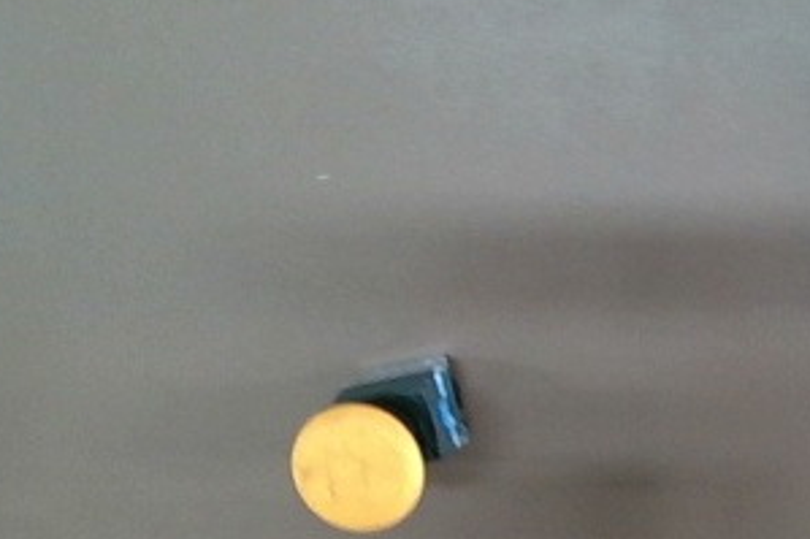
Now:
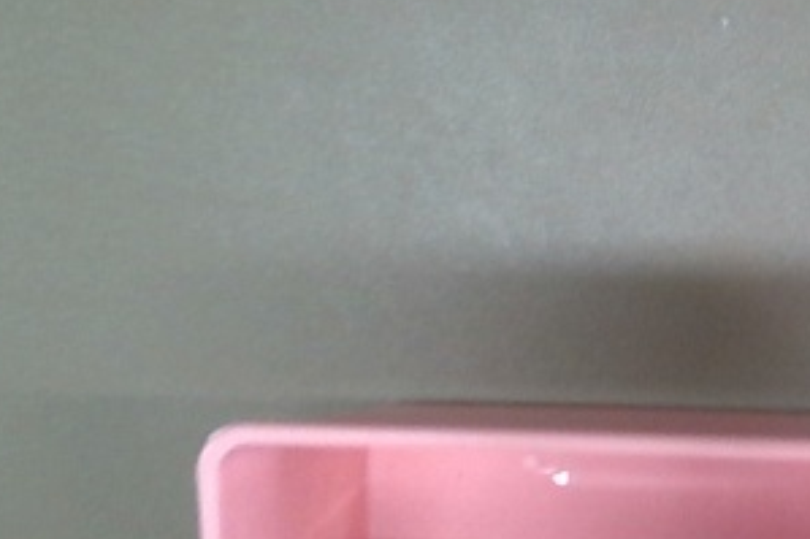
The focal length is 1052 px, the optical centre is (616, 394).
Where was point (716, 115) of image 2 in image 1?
out of view
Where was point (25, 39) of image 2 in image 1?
out of view
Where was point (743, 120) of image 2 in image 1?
out of view
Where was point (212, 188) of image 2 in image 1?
out of view
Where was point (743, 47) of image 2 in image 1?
out of view
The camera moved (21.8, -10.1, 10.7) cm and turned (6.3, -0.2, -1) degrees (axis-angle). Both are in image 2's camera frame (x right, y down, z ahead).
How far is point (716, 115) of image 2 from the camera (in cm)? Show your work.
Same point in image 1: out of view, so can't triangulate
Depth ≈ 23.1 cm
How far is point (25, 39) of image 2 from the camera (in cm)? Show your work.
Same point in image 1: out of view, so can't triangulate
Depth ≈ 23.4 cm
